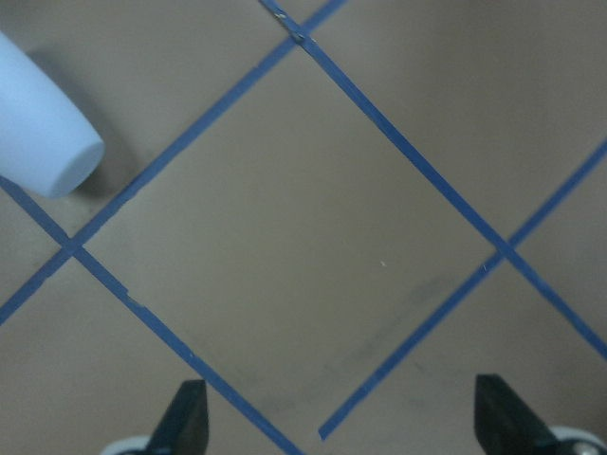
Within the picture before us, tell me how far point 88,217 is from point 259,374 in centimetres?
17.8

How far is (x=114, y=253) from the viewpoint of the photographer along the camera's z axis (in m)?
0.336

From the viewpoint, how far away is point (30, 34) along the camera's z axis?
32.9 centimetres

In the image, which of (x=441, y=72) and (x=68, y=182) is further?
(x=441, y=72)

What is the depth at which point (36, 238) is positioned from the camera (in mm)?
331

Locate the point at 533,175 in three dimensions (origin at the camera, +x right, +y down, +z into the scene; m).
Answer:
(0.189, -0.044, 0.363)

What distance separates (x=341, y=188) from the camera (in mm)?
350

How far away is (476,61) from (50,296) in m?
0.383

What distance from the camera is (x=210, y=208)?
341mm

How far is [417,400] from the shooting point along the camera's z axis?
357 millimetres

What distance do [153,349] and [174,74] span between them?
0.212 m

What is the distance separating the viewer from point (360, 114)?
0.351m

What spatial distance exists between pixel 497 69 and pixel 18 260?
0.405 meters

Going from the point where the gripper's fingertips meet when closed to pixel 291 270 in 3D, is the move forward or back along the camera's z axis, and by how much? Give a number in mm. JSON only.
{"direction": "forward", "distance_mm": 187}

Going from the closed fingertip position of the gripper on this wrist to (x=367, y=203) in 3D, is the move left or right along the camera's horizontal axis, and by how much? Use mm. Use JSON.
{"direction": "right", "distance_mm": 38}

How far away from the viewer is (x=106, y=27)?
33.4cm

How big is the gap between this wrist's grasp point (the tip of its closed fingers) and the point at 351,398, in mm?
208

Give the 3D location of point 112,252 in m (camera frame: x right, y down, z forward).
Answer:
(-0.147, 0.018, 0.335)

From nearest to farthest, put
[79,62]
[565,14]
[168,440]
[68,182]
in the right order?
[168,440], [68,182], [79,62], [565,14]

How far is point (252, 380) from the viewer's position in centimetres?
34.5

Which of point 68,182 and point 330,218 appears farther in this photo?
point 330,218

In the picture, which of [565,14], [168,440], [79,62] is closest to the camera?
[168,440]

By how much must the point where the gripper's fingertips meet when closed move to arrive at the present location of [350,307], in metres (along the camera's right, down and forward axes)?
(0.024, 0.005, 0.191)

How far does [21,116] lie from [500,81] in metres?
0.352

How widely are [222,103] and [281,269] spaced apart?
13.7 cm

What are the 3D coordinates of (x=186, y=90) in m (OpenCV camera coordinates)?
(-0.091, -0.107, 0.339)

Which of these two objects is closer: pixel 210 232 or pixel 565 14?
pixel 210 232
